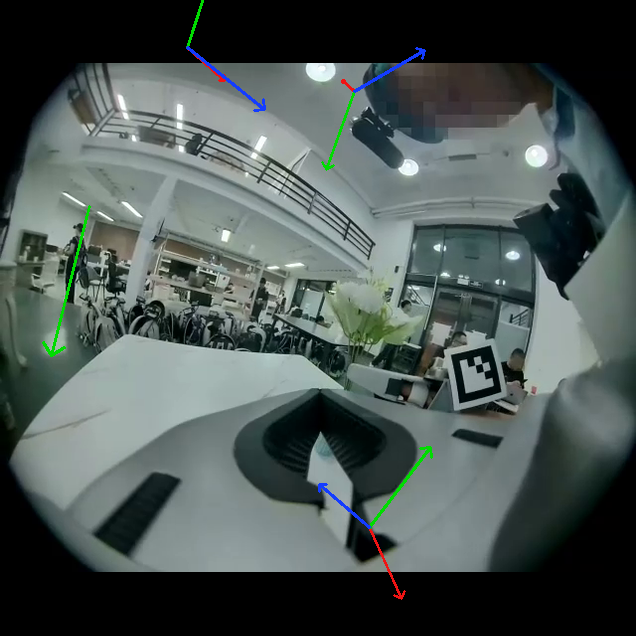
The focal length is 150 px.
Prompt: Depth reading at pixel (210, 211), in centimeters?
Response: 252 cm

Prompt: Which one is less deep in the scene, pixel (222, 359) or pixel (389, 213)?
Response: pixel (222, 359)

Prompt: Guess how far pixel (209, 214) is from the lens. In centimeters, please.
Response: 266 cm

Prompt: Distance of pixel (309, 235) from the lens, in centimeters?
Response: 294 cm

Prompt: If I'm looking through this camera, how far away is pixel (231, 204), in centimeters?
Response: 211 cm

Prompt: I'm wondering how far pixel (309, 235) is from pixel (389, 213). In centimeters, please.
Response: 298 cm

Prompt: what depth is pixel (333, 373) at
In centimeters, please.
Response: 209 cm

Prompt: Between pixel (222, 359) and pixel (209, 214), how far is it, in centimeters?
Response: 404 cm

